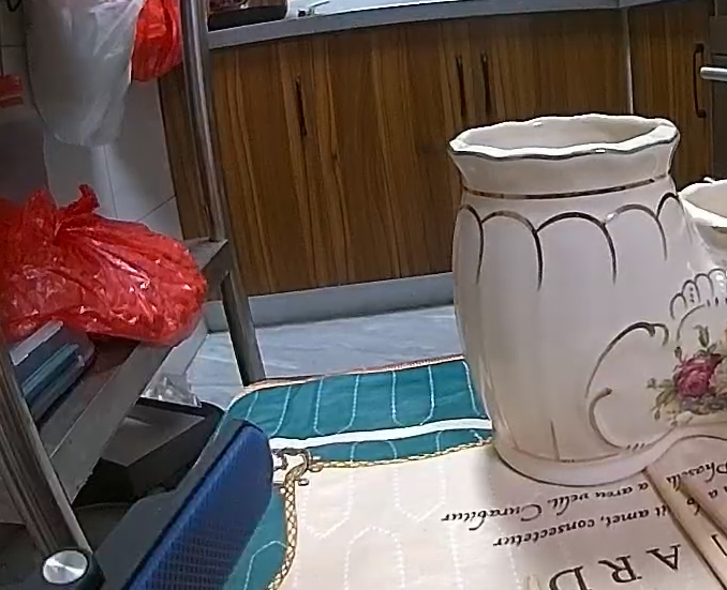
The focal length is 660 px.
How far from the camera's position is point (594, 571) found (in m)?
0.197

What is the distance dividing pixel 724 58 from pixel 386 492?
1092mm

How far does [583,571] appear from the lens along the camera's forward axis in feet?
0.650

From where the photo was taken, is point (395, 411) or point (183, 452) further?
point (183, 452)

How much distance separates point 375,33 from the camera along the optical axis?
4.992 ft

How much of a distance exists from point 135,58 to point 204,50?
0.578 m

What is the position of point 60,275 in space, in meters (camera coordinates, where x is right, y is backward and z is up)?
(-0.261, -0.520, 0.012)

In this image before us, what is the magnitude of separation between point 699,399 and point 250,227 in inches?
61.53

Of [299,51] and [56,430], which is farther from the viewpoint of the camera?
[299,51]

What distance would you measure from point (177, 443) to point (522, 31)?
4.076ft

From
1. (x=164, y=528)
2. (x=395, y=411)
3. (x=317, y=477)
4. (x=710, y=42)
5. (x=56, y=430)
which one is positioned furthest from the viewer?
(x=710, y=42)

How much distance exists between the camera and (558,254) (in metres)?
0.205

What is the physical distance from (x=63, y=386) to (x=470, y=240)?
393 mm

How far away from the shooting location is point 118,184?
1340 millimetres

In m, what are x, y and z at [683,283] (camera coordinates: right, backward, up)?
(0.110, -0.210, 0.003)

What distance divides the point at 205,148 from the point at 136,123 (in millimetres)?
712

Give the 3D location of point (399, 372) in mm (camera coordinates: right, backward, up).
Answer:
(18, -344, -40)

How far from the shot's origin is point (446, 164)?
163.0 cm

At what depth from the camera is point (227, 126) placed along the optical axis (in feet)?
5.330

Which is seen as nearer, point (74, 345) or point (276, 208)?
point (74, 345)

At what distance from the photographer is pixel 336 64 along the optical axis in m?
1.555

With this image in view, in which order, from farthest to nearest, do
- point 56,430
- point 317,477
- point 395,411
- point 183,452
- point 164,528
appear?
point 183,452 → point 56,430 → point 395,411 → point 317,477 → point 164,528

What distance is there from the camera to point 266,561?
0.754 feet
